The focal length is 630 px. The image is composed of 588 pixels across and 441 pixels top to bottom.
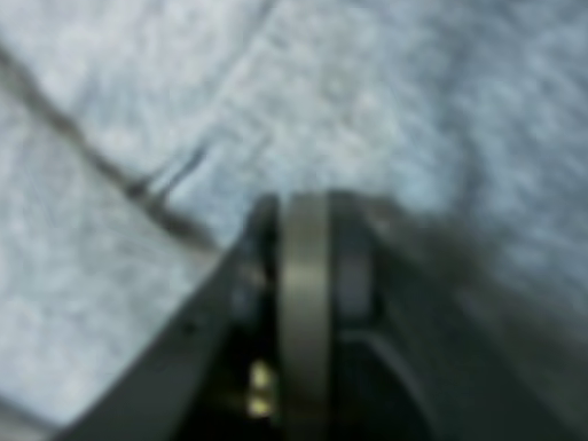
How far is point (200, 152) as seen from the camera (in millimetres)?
130

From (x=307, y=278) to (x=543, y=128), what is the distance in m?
0.06

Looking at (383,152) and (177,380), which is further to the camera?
(383,152)

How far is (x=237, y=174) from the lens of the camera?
128mm

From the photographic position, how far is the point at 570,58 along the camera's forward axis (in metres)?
0.12

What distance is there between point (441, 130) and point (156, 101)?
5.9 cm

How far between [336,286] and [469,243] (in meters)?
0.03

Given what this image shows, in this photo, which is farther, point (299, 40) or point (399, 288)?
point (299, 40)

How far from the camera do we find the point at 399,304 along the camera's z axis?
0.09 m

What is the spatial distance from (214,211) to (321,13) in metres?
0.04

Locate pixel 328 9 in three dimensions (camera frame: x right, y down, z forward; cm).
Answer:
(0.7, -4.1, 12.7)

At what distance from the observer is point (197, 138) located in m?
0.13

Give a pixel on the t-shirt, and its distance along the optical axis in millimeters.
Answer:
(501, 148), 114 millimeters

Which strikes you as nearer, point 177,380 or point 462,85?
point 177,380

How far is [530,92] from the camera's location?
0.12 m

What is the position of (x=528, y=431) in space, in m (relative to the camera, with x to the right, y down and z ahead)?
(0.025, 0.022, 0.064)

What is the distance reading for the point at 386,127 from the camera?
122mm

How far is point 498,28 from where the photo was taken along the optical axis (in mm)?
120
